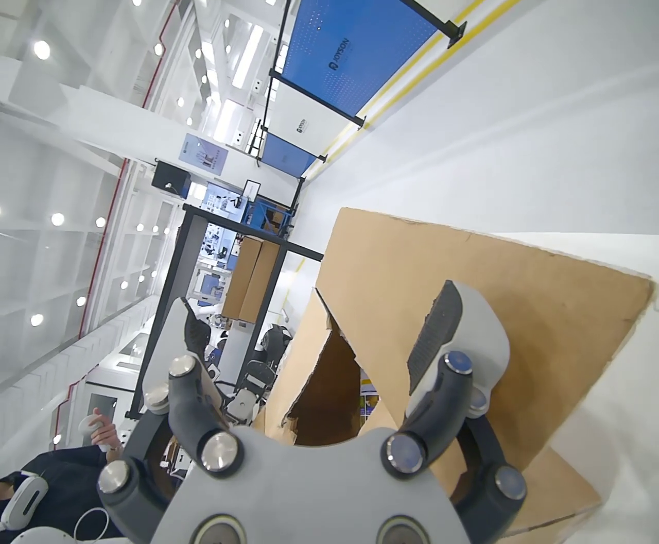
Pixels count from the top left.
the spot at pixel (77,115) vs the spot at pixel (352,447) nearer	the spot at pixel (352,447)
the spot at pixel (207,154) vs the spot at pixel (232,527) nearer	the spot at pixel (232,527)
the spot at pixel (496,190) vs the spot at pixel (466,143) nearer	the spot at pixel (496,190)
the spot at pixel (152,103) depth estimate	4.1 metres
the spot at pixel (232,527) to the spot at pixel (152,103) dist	5.9 metres
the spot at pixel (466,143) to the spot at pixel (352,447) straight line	1.6 metres
